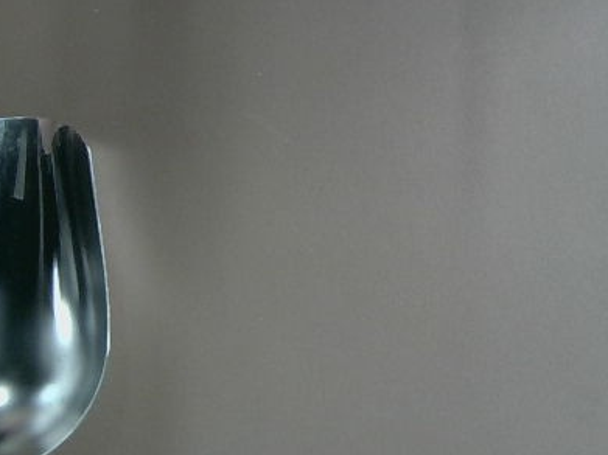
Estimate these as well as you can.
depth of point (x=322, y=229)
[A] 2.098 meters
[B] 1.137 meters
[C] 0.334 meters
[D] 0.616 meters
C
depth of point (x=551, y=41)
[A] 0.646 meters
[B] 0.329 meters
B
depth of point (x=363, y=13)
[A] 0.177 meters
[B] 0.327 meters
B
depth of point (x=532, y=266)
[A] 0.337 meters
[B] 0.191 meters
A
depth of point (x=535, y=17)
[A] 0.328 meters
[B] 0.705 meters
A
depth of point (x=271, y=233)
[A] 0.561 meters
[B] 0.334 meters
B
